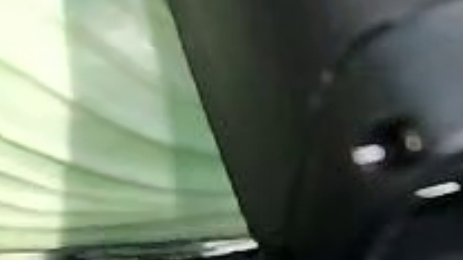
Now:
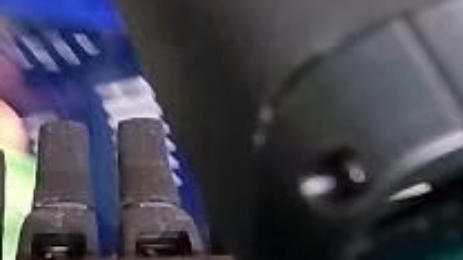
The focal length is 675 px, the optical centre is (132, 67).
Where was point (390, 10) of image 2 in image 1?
on the gripper
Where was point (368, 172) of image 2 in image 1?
on the gripper
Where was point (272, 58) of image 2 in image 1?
on the gripper
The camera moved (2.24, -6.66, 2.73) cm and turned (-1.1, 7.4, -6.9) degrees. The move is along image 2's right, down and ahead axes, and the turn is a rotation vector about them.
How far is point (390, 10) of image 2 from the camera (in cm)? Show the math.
In image 1: it moves with the camera, so can't triangulate
Estimated depth ~ 5.1 cm
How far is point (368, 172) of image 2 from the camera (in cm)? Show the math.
In image 1: it moves with the camera, so can't triangulate
Estimated depth ~ 4.9 cm
